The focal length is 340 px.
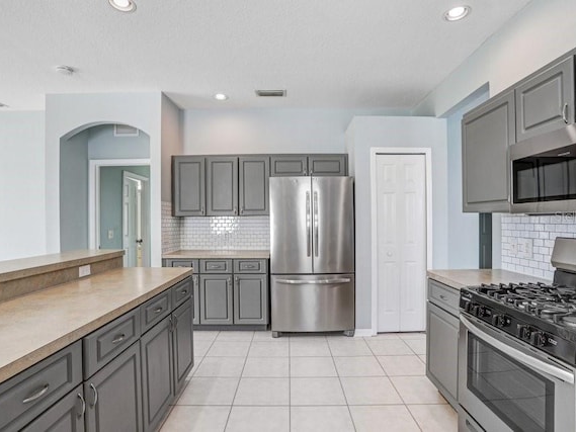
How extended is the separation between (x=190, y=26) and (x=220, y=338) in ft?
9.99

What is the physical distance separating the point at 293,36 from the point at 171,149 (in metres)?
2.23

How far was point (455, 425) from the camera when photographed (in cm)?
216

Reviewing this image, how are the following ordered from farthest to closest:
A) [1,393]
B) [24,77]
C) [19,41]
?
[24,77] > [19,41] > [1,393]

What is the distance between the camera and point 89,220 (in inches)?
180

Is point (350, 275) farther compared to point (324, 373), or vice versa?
point (350, 275)

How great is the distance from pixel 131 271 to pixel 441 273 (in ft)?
7.70

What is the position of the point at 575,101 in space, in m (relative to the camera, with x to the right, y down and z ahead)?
(1.35, -0.54, 1.57)

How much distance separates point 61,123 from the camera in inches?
157

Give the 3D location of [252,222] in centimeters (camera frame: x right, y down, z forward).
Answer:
(-47, 8, 454)

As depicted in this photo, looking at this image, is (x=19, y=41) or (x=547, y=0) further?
(x=19, y=41)

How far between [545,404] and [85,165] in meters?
5.15

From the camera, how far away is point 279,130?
4544mm

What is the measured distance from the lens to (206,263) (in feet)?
12.9

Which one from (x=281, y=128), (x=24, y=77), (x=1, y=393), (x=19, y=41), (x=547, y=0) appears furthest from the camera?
(x=281, y=128)

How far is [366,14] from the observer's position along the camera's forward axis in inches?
94.7

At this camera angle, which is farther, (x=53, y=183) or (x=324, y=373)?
(x=53, y=183)

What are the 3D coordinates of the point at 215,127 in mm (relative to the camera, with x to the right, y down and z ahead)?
(-981, -1187, 4567)

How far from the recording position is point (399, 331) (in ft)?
12.6

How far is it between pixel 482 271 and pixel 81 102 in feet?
14.8

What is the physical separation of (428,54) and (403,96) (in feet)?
3.66

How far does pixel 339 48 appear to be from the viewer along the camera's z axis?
9.48ft

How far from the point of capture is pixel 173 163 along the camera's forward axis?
4.28m
